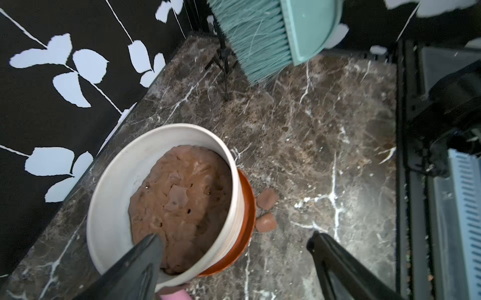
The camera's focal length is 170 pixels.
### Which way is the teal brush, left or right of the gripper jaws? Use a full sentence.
With respect to the fingers, the teal brush is located on the right.

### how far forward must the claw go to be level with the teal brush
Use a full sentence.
The forward offset of the teal brush from the gripper's fingertips along the approach axis is 6.1 inches.

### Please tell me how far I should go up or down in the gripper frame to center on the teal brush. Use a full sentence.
For the arm to point straight at the teal brush, its up/down shift in the gripper's own frame is 4.2 inches up.

